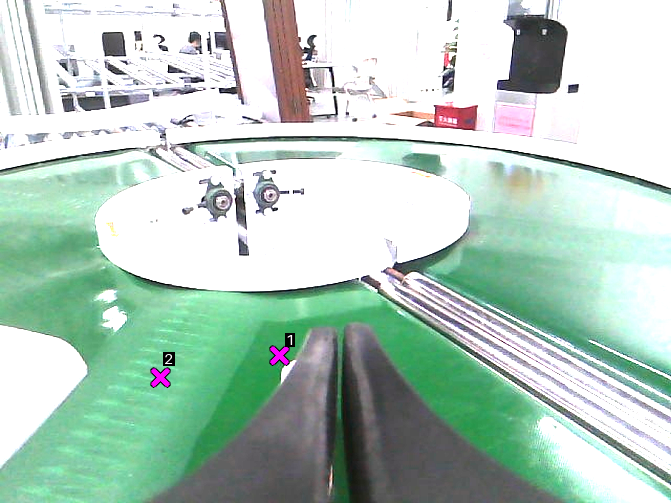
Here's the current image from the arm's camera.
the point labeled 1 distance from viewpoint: 0.538 metres.
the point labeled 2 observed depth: 0.504 metres.
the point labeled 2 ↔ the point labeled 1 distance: 0.116 metres.
